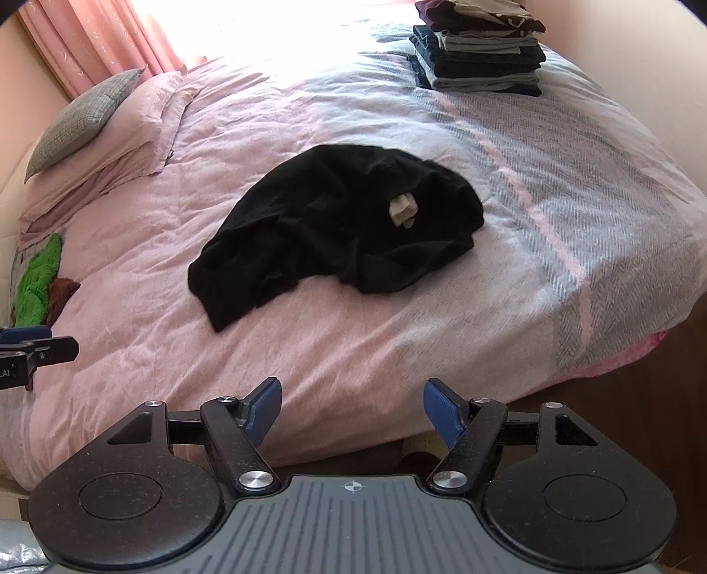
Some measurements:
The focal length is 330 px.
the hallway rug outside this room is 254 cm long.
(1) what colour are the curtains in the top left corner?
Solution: the curtains are pink.
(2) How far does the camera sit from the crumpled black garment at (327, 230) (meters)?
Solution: Its depth is about 0.449 m.
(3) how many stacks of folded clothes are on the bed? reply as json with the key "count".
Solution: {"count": 1}
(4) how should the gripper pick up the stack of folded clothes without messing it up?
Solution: support it from underneath and keep it level
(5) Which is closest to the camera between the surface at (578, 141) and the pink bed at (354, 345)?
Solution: Looks like the pink bed at (354, 345).
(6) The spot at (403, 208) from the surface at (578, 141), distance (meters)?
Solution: 0.432 m or so.
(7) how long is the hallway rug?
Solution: 254 cm
